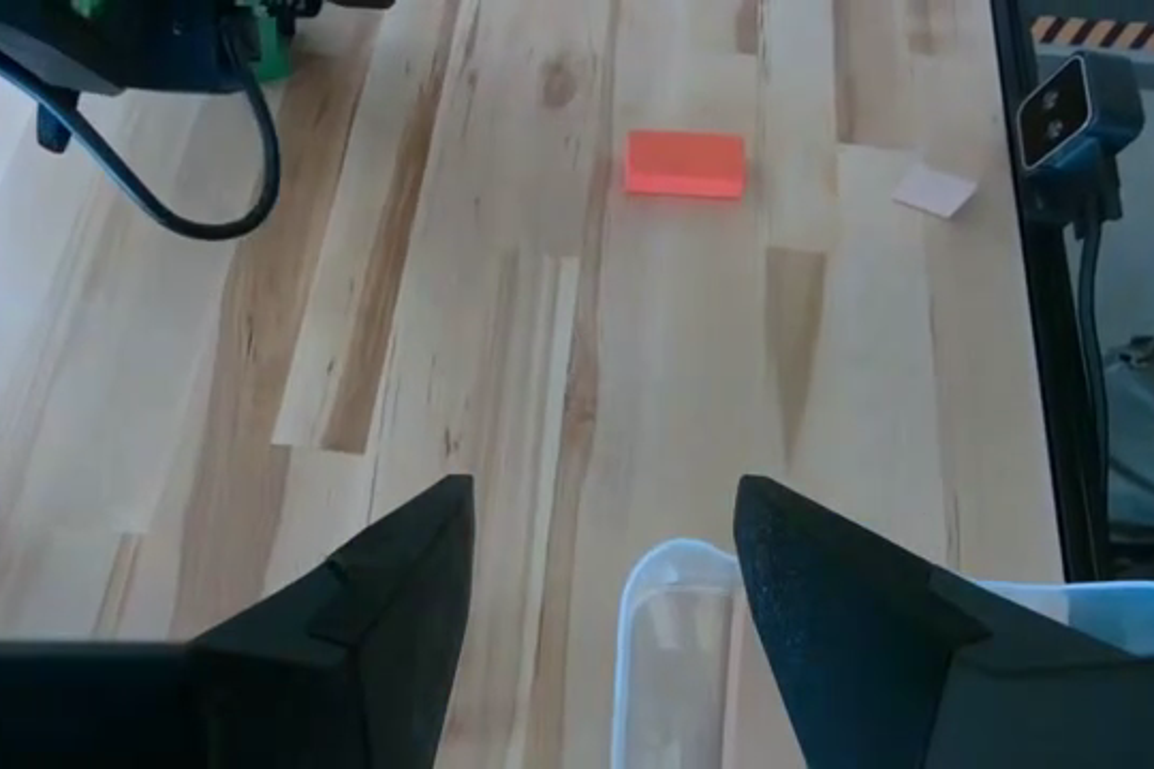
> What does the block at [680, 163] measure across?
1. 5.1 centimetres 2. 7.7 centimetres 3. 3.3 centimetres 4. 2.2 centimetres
3
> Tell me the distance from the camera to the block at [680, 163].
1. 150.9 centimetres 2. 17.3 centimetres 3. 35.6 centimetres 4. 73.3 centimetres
3
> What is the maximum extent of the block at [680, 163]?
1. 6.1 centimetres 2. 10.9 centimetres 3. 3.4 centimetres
1
